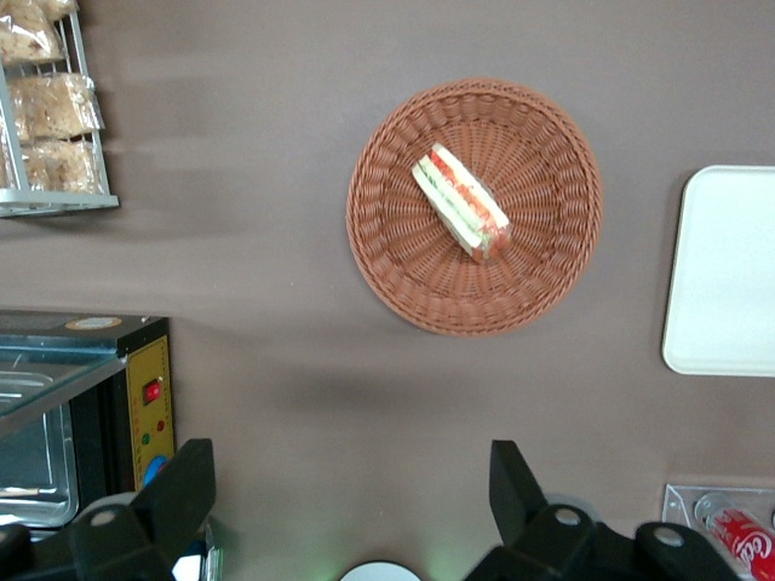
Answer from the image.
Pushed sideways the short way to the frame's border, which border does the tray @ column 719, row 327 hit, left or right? Right
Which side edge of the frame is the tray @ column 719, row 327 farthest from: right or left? Left
